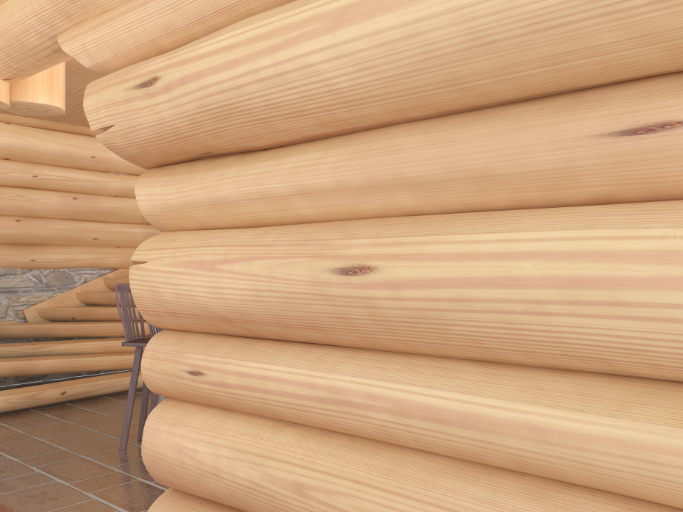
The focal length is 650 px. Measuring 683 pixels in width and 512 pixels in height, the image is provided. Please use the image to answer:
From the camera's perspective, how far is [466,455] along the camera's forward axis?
74.0 inches

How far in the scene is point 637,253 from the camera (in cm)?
150

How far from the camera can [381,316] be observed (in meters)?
2.01

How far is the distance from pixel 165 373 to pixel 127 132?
43.7 inches

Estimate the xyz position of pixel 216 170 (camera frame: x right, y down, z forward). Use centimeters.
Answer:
(-53, -37, 278)

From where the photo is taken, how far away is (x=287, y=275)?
2.27m

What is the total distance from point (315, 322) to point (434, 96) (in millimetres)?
844

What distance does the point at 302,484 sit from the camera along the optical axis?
220cm

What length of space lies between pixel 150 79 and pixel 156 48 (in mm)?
357

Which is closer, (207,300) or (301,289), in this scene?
(301,289)

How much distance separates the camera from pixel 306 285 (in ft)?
7.20

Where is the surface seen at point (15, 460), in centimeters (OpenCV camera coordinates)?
(-245, 154, 494)

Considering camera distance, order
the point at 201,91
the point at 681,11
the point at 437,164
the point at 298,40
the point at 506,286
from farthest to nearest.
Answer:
the point at 201,91
the point at 298,40
the point at 437,164
the point at 506,286
the point at 681,11

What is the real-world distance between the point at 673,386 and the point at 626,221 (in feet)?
1.36

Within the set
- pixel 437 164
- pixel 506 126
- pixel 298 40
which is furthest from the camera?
pixel 298 40

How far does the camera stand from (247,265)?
2432 mm

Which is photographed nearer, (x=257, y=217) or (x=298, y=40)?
(x=298, y=40)

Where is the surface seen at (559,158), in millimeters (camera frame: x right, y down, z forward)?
(583, -261, 1734)

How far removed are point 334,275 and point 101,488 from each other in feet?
10.0

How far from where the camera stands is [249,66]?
2.36 metres

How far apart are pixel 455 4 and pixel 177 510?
229 cm

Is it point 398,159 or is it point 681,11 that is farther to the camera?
point 398,159

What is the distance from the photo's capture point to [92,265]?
8711mm
